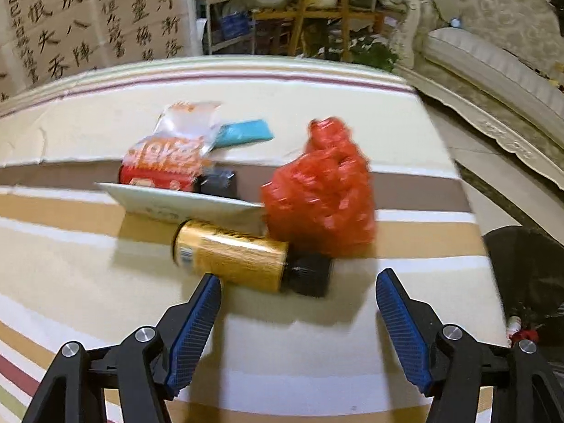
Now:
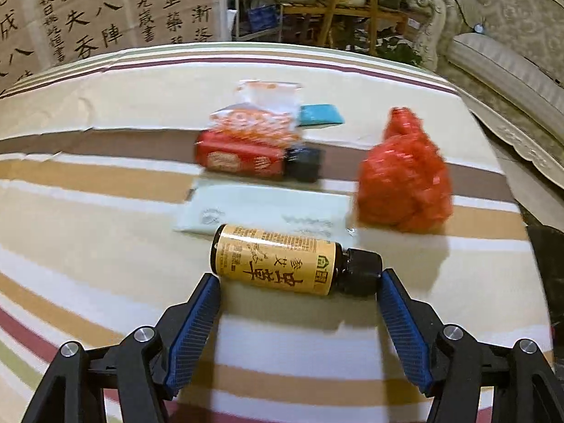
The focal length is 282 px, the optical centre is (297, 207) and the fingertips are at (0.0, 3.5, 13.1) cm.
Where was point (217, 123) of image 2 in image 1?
[134, 158]
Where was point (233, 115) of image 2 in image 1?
[148, 147]
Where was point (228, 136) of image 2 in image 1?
[144, 169]
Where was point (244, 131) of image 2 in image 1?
[159, 163]
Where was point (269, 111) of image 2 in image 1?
[183, 138]
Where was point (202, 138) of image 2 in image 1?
[123, 172]
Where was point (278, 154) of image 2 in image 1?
[190, 181]
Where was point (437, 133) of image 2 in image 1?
[384, 139]
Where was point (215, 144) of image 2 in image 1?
[134, 176]
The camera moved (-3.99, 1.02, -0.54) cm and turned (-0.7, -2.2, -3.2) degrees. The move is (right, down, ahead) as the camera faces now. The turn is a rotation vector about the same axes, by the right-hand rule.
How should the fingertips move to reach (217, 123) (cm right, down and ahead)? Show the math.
In image 1: (134, 158)
Lens distortion: too large to triangulate
Estimated depth ≈ 14.4 cm
Right of the camera ≈ -4.4 cm
Down from the camera ≈ -4.5 cm
From the fingertips = (right, down, depth) - fingertips = (-4.4, -4.5, 14.4) - (0.0, 3.5, 13.1) = (-4.4, -8.0, 1.3) cm
Between the fingers? no
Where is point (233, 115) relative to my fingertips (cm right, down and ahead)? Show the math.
In image 1: (148, 147)
Lens distortion: too large to triangulate
Estimated depth ≈ 14.6 cm
Right of the camera ≈ -3.5 cm
Down from the camera ≈ -5.0 cm
From the fingertips = (right, down, depth) - fingertips = (-3.5, -5.0, 14.6) - (0.0, 3.5, 13.1) = (-3.5, -8.5, 1.5) cm
Between the fingers? no
